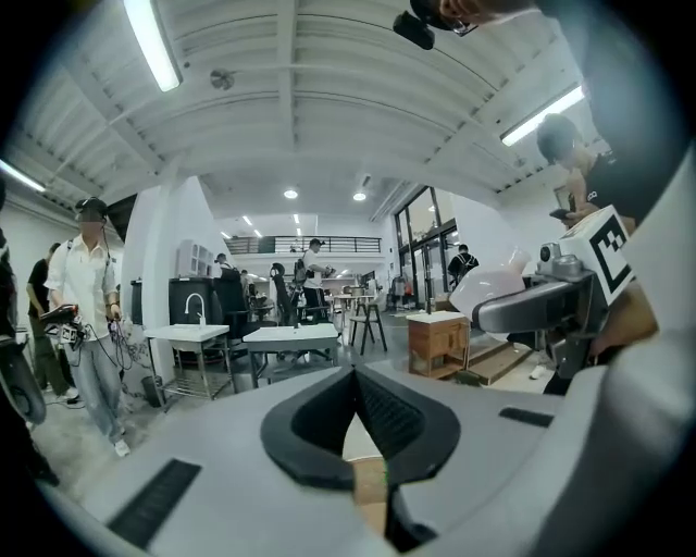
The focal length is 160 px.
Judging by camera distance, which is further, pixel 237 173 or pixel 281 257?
pixel 281 257

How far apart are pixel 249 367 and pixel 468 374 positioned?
2318 millimetres

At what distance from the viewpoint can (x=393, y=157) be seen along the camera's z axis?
183.2 centimetres

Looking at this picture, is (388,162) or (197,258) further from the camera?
(197,258)

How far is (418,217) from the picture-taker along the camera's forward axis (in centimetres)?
555.7

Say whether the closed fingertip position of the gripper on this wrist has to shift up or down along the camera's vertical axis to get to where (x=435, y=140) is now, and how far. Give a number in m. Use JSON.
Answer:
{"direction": "up", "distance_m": 1.763}

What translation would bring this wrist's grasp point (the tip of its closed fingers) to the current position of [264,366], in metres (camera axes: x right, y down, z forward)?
(-0.770, 0.736, 1.165)

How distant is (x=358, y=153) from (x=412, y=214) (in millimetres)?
4885

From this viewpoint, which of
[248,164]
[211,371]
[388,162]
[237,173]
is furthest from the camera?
[237,173]

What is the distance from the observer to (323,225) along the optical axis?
6.655 metres

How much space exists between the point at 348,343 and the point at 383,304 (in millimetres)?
894

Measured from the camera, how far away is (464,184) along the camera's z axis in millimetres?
2169

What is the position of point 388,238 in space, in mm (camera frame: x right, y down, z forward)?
(1672, -1697, 6732)

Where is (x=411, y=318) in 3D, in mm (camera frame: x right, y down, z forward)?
(701, 447, 1750)

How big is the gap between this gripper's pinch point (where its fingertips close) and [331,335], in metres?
1.127

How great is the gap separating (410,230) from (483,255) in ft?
11.245

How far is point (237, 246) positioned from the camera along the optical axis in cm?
601.9

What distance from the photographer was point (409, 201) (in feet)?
19.312

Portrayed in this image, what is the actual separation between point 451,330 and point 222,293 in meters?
2.521

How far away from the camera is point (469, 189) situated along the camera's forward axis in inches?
86.47

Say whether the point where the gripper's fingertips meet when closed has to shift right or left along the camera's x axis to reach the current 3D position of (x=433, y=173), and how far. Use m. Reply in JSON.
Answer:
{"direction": "right", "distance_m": 1.219}

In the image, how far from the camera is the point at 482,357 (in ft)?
5.169

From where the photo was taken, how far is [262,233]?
6.426m

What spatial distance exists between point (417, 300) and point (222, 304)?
5.781 m

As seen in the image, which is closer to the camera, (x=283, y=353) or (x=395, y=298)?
(x=283, y=353)

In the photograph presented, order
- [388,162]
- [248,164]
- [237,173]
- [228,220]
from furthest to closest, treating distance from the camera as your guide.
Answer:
[228,220] → [237,173] → [388,162] → [248,164]

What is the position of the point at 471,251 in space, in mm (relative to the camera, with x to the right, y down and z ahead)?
(2796, -616, 3219)
